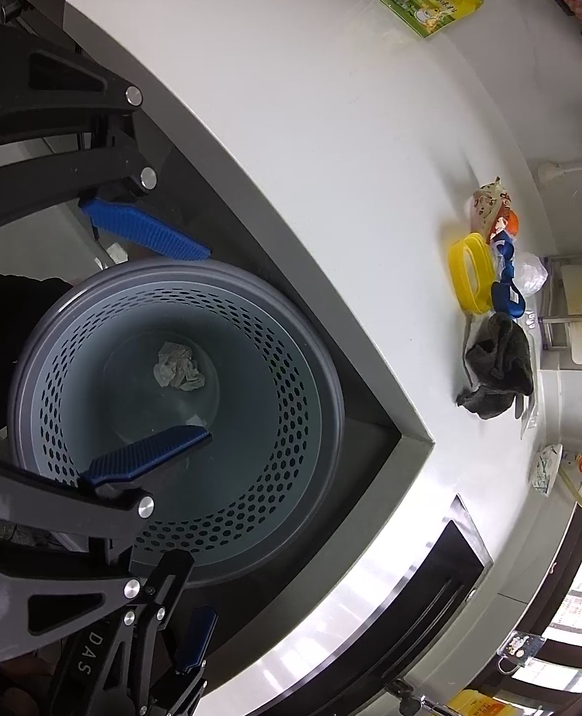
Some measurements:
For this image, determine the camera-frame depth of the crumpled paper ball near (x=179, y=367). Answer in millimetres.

398

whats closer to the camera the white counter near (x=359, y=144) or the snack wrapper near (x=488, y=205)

white counter

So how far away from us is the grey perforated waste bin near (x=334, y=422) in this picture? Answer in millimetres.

249

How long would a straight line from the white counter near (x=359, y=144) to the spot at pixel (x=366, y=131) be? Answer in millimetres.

22

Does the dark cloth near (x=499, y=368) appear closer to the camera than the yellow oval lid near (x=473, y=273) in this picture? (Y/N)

Y

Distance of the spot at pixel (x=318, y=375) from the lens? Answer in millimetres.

247

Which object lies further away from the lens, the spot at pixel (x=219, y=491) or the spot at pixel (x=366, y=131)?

spot at pixel (x=219, y=491)

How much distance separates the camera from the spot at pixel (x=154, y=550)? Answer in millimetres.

212

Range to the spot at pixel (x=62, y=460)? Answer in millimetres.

200

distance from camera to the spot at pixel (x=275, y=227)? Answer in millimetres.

154

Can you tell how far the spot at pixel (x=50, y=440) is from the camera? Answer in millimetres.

185

